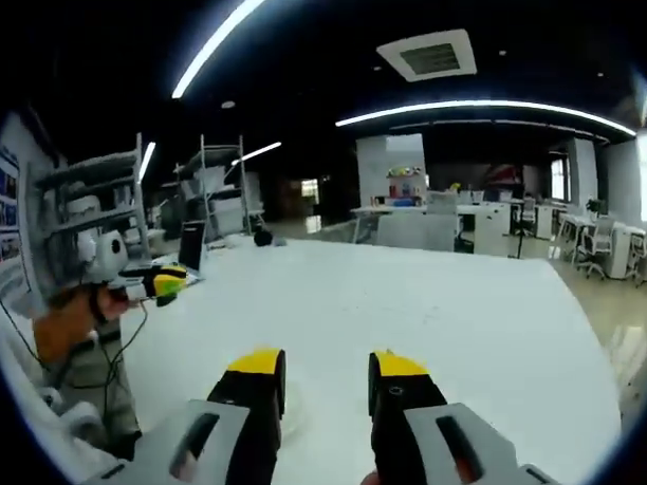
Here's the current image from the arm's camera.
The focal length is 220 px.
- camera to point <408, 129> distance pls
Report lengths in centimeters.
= 449.1
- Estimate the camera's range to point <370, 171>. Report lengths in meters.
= 5.237
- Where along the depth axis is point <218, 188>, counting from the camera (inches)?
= 106.4
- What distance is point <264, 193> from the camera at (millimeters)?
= 5643
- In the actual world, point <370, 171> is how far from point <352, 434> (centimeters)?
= 552.7
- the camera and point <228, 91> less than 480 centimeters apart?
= yes
